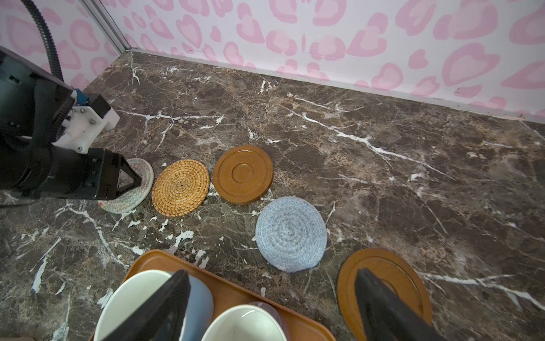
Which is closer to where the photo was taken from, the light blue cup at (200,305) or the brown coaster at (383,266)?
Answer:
the light blue cup
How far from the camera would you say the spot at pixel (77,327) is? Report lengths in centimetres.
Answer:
around 27 cm
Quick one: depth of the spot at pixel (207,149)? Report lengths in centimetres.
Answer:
around 39 cm
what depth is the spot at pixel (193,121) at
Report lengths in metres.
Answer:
around 0.42 m
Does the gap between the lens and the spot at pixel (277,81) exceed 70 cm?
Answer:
no
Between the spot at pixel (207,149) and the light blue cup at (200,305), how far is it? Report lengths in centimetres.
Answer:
around 26 cm
